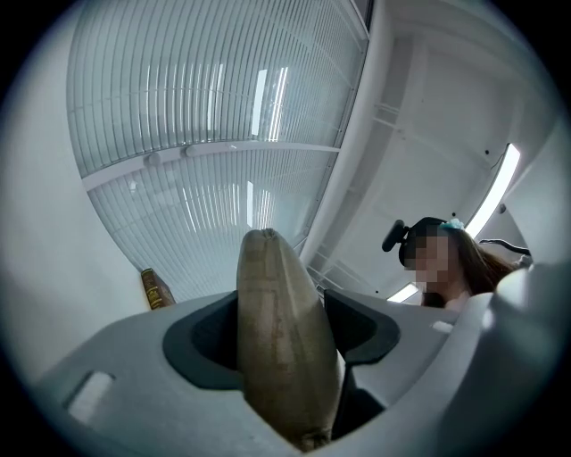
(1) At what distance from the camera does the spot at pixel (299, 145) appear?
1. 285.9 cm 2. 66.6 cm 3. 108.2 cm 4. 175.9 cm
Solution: 2. 66.6 cm
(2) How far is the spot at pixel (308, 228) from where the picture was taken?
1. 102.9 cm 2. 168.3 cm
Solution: 2. 168.3 cm
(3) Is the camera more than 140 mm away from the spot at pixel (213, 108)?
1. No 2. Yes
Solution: 2. Yes
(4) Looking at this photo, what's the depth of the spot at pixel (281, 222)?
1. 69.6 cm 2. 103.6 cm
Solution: 2. 103.6 cm
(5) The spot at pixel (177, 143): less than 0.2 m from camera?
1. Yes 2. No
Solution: 2. No
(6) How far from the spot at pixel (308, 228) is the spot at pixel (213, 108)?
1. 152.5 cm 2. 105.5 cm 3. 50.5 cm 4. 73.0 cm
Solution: 1. 152.5 cm
